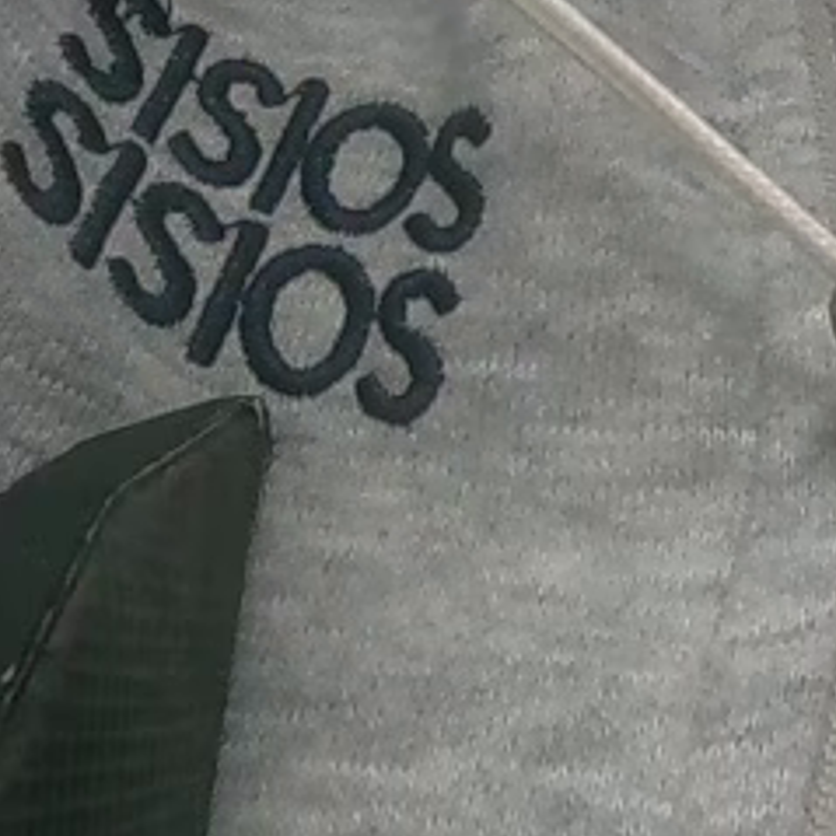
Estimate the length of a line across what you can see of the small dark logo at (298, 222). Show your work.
Physical span ≈ 3.4 cm
Edge pixels: (25, 115), (452, 282)
Span in the image = √((452 - 25)² + (282 - 115)²) = 458 px
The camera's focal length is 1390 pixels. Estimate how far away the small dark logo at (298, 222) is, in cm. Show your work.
Distance = focal length · physical span / span in the image = 1390 · 3.4 / 458 = 10.3 cm
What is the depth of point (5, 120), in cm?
10.0
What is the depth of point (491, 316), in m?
0.110
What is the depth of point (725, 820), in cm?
8.7
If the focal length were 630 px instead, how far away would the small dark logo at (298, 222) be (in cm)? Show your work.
Distance = focal length · physical span / span in the image = 630 · 3.4 / 458 = 4.7 cm
